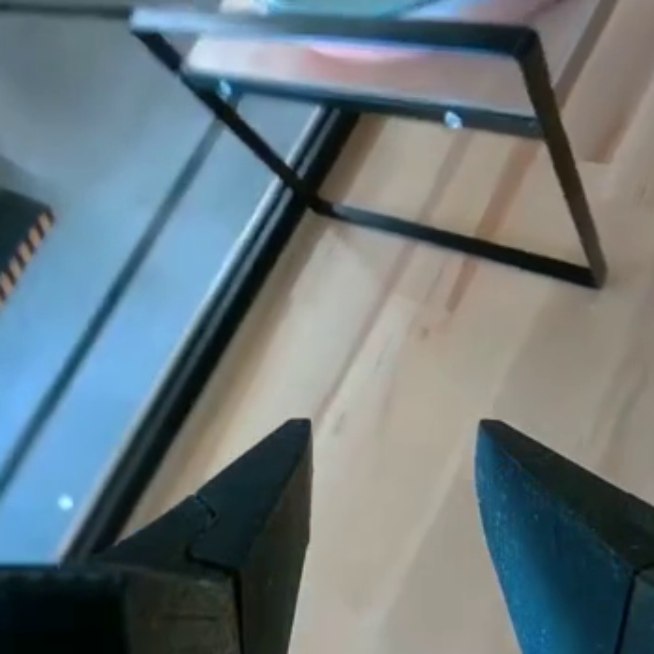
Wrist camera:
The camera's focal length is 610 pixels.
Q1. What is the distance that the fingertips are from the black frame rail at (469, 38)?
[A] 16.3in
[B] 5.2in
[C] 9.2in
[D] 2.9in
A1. [B]

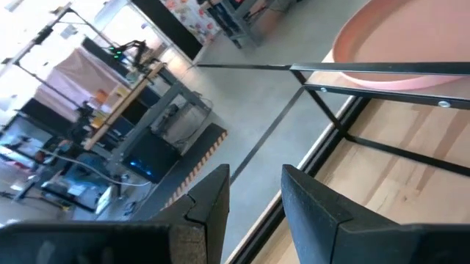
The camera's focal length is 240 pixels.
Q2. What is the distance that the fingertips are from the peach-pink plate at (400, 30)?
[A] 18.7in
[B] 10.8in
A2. [B]

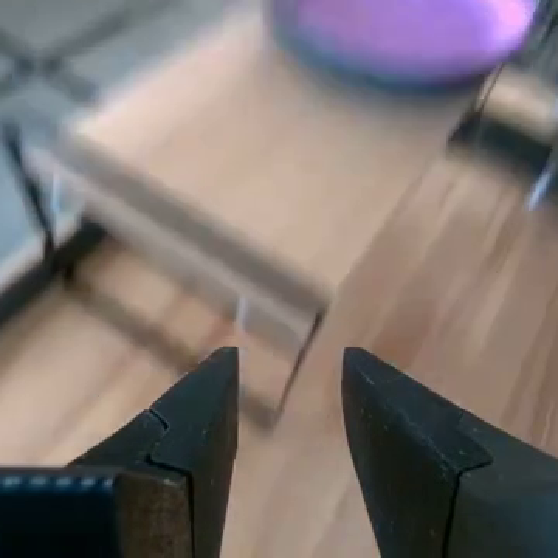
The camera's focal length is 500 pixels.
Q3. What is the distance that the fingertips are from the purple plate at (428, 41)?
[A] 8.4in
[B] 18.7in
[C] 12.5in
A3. [C]

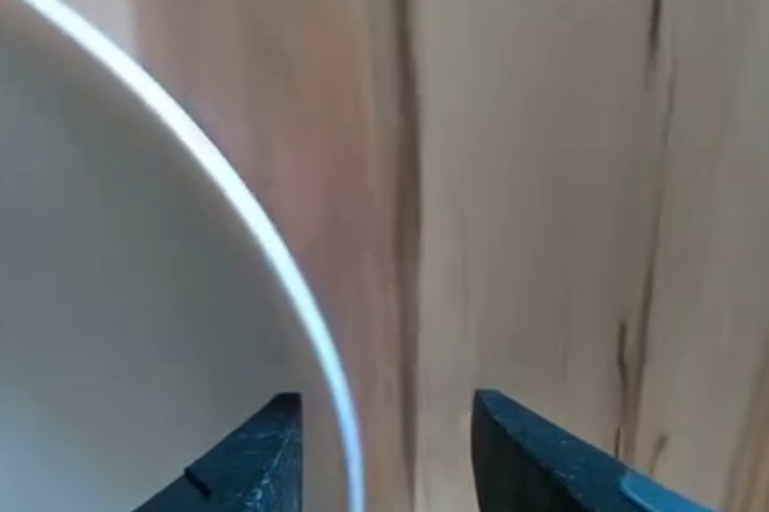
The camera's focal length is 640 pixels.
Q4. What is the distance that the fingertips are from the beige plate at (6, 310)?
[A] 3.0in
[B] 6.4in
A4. [A]

